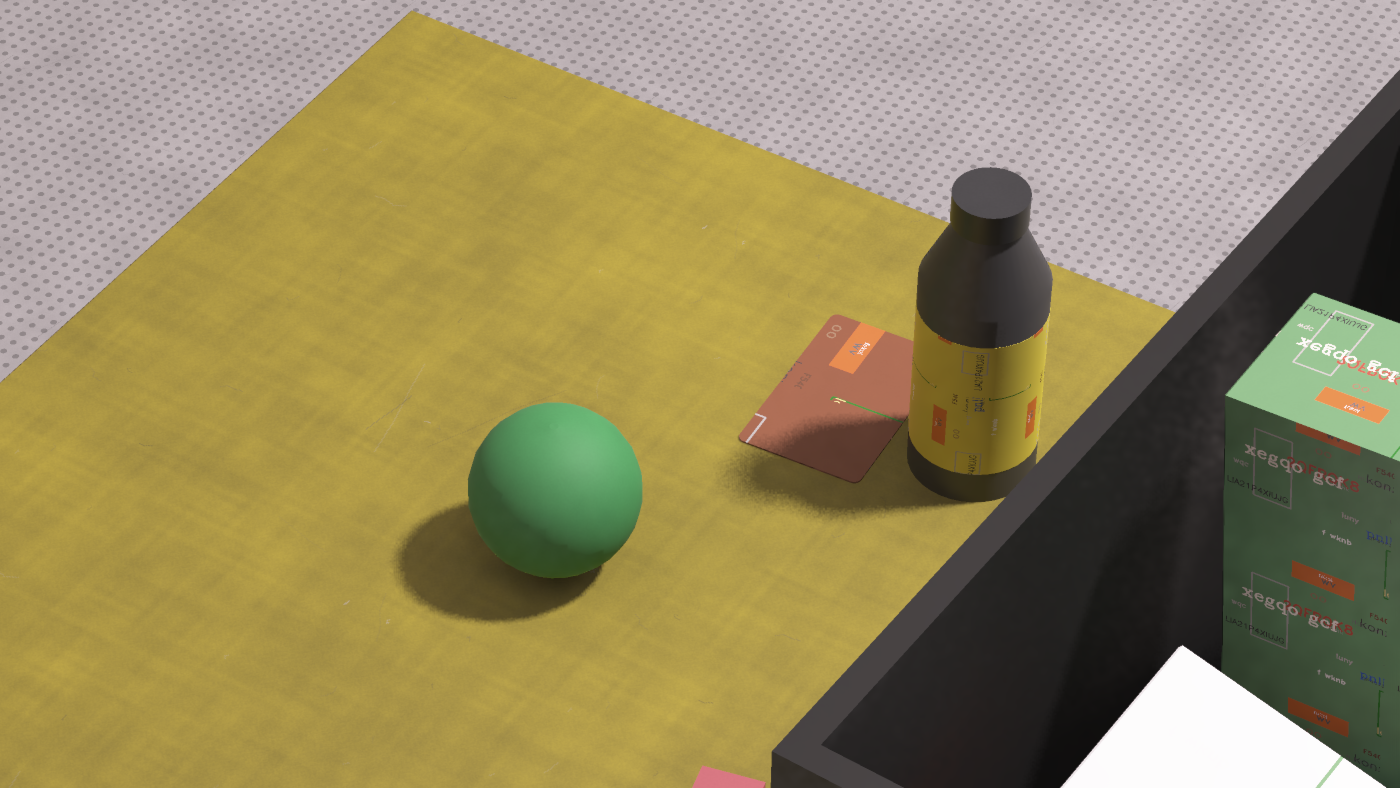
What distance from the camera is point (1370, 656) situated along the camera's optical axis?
133.3cm

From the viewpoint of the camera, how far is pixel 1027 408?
155.0cm

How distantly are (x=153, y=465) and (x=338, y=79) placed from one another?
0.252 m

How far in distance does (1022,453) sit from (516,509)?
0.206 meters

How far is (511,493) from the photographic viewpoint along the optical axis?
149.9 centimetres

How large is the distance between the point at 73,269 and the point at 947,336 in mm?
1452

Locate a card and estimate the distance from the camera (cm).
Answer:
(838, 400), 161.5 cm

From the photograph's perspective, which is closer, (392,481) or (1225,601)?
(1225,601)

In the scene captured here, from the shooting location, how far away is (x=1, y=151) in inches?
116.67

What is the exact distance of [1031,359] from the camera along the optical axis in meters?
1.533

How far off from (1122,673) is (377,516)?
0.323m

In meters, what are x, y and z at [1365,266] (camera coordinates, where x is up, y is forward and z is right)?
(0.046, 1.447, 0.240)

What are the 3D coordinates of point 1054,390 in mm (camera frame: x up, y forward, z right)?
(1, 1622, 143)

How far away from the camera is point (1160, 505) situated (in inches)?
53.55

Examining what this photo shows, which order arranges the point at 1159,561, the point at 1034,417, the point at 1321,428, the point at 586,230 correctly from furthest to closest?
the point at 586,230
the point at 1034,417
the point at 1159,561
the point at 1321,428

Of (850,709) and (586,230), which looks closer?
(850,709)

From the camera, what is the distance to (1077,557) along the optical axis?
1310 millimetres

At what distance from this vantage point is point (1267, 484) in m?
1.312
